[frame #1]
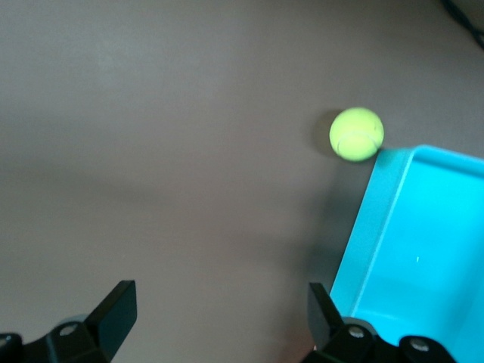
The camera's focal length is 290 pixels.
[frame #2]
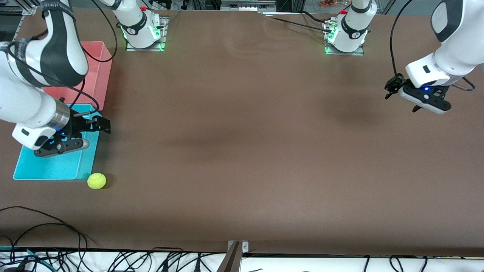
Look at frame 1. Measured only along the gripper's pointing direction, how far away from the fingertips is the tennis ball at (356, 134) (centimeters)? 20.3
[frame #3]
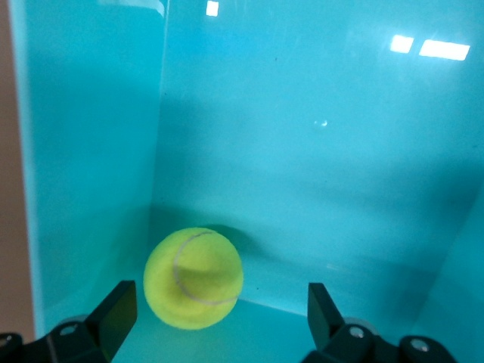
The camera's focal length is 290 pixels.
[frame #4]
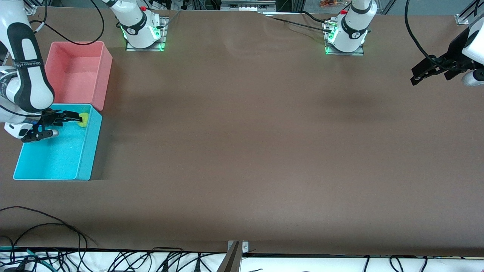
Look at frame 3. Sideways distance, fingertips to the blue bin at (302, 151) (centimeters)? right 5.0
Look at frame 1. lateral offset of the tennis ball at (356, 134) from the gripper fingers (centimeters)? right 14.9
